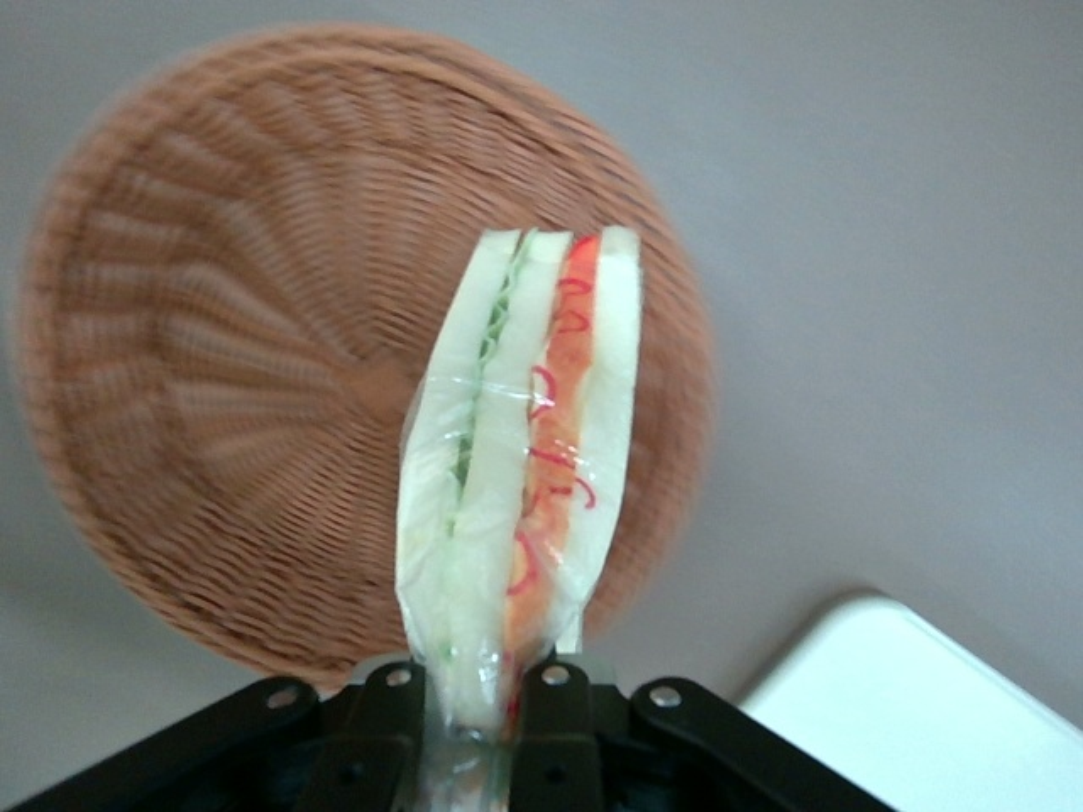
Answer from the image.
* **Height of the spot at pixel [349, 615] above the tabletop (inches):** 1.2
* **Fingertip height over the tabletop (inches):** 7.2
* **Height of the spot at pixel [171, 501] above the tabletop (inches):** 1.1
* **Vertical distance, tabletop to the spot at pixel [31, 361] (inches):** 2.1
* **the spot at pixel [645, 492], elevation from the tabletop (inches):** 2.1
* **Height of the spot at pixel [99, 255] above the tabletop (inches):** 1.5
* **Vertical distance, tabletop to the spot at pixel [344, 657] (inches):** 1.9
